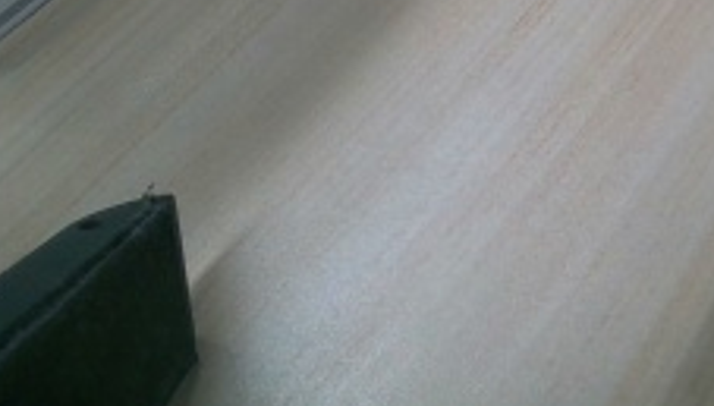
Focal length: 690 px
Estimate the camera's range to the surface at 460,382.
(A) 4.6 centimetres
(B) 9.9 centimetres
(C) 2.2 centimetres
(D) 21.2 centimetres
B
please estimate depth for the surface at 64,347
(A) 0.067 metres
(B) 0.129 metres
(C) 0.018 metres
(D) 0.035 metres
A
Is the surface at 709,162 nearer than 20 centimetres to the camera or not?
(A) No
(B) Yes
B
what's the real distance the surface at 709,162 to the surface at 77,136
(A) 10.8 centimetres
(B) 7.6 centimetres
A
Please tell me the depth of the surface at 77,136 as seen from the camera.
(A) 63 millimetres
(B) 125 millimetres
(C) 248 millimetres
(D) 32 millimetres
B
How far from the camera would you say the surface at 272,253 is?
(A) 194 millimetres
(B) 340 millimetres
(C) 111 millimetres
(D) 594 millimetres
C
